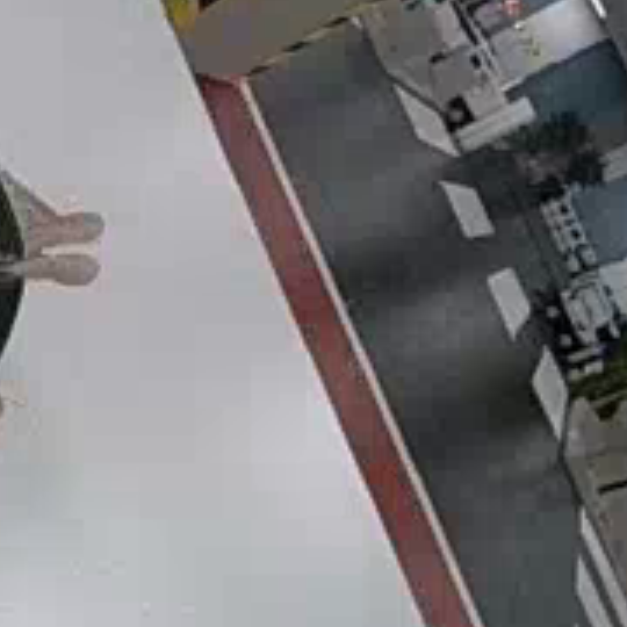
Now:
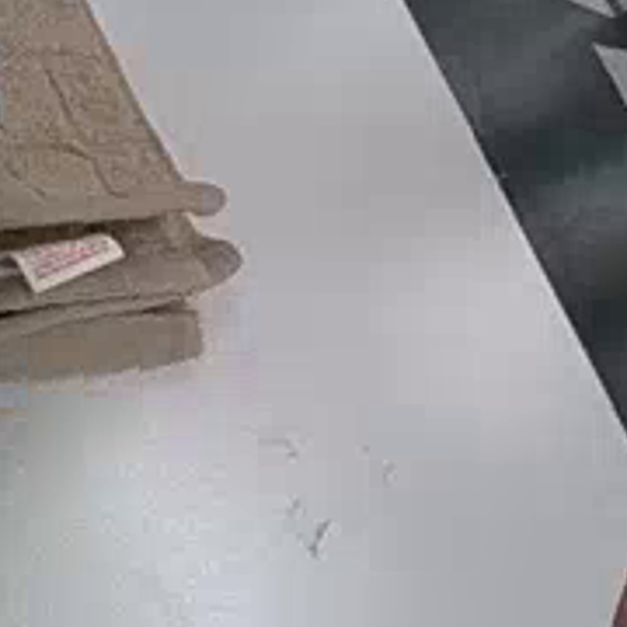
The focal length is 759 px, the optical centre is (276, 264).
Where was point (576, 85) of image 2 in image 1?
[422, 215]
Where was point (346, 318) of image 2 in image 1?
[155, 517]
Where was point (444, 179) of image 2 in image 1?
[266, 363]
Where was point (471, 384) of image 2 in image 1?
[274, 570]
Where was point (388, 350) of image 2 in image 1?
[194, 545]
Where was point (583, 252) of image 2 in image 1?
[423, 373]
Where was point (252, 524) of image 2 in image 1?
out of view
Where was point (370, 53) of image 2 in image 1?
[207, 244]
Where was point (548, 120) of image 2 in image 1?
[395, 247]
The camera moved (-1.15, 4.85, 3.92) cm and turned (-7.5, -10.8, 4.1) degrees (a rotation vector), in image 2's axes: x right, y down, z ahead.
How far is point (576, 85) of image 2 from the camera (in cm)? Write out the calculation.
Match in image 1: (422, 215)
Lens distortion: small
Corrected for the turn = (422, 215) rotated by (7.5, 10.8, -4.1) degrees = (574, 91)
Parallax in y = 91 - 85 = 6 px, too small to triangulate
Depth ≈ 501.7 cm
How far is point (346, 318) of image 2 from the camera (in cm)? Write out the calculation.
Match in image 1: (155, 517)
Lens distortion: small
Corrected for the turn = (155, 517) rotated by (7.5, 10.8, -4.1) degrees = (315, 411)
Parallax in y = 411 - 318 = 93 px
Pixels from centre = 411 - 264 = 147 px
Depth = (focal length × move down - pixels from centre × move ahead) / parallax = (759 × 4.85 - 147 × 3.92) / 93 = (3681.15 - 576.24) / 93 = 3104.91 / 93 = 33.4 cm
